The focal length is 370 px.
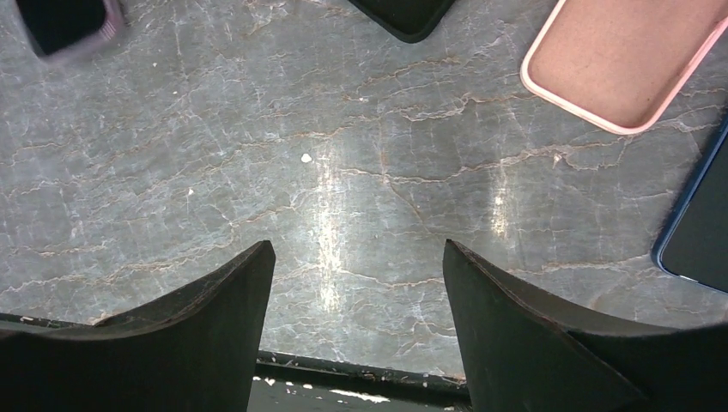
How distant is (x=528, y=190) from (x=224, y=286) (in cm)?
19.0

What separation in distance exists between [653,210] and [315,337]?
233 millimetres

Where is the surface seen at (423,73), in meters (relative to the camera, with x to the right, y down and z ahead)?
(0.038, -0.082, 0.228)

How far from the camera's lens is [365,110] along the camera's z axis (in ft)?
0.787

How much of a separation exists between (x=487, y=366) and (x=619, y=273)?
17.1 centimetres

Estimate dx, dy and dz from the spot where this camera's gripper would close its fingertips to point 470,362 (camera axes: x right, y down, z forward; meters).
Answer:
(0.035, 0.030, -0.036)

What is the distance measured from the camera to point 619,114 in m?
0.203

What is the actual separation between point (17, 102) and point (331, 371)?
0.340m

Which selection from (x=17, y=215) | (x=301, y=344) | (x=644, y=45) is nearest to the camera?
(x=644, y=45)

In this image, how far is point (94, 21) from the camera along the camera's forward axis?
0.274 meters

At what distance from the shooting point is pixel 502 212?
230 mm

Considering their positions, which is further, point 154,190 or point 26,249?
point 26,249

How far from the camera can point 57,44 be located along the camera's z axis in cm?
28.6

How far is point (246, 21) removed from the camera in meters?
0.249

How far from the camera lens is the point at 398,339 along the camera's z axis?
0.260m

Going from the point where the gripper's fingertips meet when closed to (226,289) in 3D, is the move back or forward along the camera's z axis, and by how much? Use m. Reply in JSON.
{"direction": "back", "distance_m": 0.053}

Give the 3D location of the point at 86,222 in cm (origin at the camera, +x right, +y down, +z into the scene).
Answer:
(-23.4, 1.3, 31.0)

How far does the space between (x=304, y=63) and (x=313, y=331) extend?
0.190m

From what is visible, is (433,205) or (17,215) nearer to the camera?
(433,205)

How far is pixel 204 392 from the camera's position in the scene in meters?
0.084

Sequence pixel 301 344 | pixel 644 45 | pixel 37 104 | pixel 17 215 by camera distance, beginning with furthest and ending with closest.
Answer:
pixel 17 215, pixel 37 104, pixel 301 344, pixel 644 45

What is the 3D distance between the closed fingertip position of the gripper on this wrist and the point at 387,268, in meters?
0.109

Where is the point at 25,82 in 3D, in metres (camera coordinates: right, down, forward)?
(-0.277, -0.102, 0.302)

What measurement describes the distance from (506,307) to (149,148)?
0.288m

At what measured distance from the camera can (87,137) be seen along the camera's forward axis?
0.971ft

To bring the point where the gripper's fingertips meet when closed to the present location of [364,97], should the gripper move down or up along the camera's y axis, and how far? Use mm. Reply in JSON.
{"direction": "up", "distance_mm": 88}
